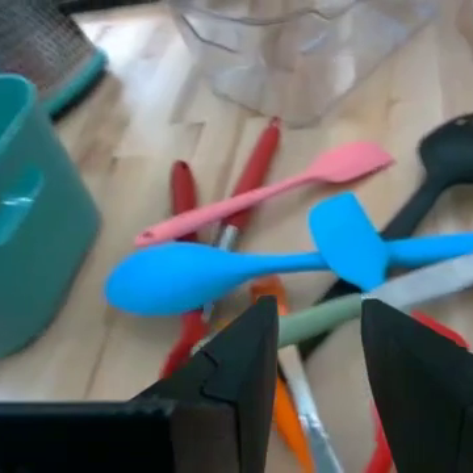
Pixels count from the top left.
Q: If this image were rotated 180 degrees, which side of the gripper would the blue spoon at (179, 275) be on, left or right?
A: Right
Q: True or false: from the camera, it is false that the red handle at (255, 171) is left of the blue spoon at (179, 275)?
A: True
